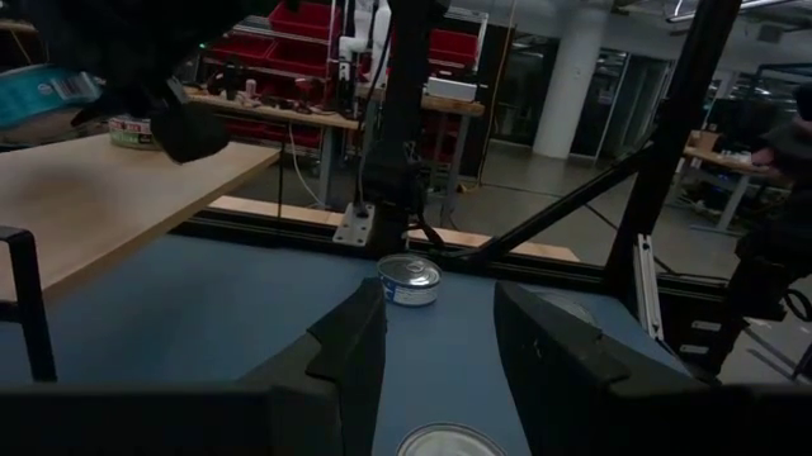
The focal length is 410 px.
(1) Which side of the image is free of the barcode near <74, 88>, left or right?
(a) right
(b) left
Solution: (a) right
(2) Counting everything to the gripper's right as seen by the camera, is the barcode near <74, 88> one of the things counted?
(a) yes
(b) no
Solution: (b) no
